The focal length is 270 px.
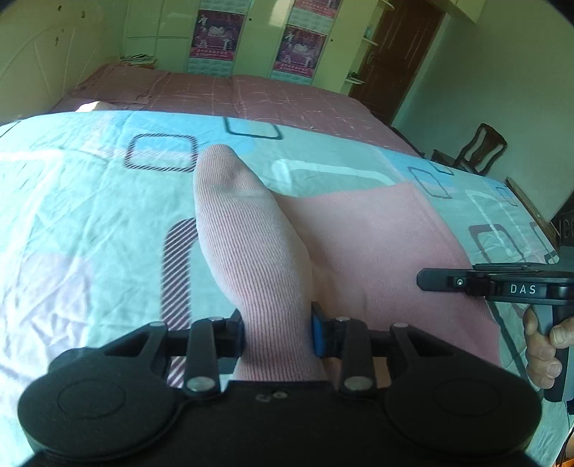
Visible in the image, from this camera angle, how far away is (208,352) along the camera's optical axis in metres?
0.076

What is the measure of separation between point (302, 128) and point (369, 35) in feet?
7.189

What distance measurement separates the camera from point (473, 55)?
1847 mm

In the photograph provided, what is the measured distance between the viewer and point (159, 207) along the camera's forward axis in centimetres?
27.4

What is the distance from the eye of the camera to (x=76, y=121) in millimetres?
336

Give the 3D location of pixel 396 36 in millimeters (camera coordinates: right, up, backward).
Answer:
(1372, 2451, -2226)

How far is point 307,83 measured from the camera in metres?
2.193

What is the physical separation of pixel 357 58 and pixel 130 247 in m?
3.148

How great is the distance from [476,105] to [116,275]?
3.283 meters

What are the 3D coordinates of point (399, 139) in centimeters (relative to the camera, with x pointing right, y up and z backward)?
(69.6, 60.9, -137.3)

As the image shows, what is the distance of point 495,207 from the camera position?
63.7 centimetres

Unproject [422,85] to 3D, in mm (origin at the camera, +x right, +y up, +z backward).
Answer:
(1864, 2091, -2714)

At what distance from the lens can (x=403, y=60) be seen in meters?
2.497

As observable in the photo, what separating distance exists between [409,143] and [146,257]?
3594mm

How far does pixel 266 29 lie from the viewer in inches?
67.35

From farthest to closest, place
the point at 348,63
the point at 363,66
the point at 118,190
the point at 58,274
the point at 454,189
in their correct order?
the point at 363,66 > the point at 348,63 > the point at 454,189 > the point at 118,190 > the point at 58,274

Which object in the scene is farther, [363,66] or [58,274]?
[363,66]

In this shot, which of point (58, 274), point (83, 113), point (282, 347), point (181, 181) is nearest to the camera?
point (282, 347)

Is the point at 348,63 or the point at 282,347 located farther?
the point at 348,63

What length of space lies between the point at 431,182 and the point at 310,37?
6.919ft

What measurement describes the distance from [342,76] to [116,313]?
2.737 metres

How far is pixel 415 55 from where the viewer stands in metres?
2.437
